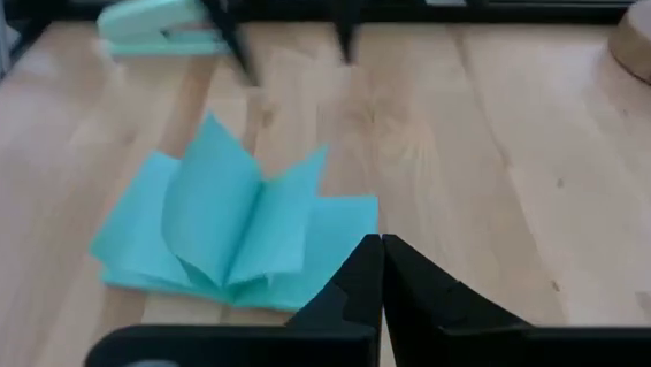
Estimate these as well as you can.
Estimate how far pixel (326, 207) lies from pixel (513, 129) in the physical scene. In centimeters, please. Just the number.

17.1

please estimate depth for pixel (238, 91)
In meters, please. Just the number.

0.328

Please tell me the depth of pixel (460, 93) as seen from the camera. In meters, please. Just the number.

0.324

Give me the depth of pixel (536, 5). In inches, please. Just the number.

15.3

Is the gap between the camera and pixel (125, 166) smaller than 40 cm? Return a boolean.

true

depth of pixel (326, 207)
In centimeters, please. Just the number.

24.7

